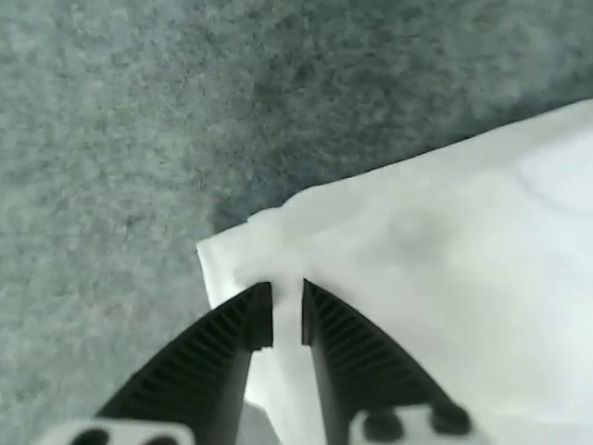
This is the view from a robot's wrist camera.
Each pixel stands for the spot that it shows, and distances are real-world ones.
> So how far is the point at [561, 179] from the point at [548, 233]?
approximately 1.7 cm
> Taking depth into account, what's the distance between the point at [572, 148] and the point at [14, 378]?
approximately 22.0 cm
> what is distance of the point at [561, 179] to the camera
approximately 13.1 cm
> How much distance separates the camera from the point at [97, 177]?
approximately 14.7 cm
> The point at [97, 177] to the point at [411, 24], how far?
approximately 11.7 cm
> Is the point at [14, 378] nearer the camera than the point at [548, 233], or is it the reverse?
the point at [548, 233]
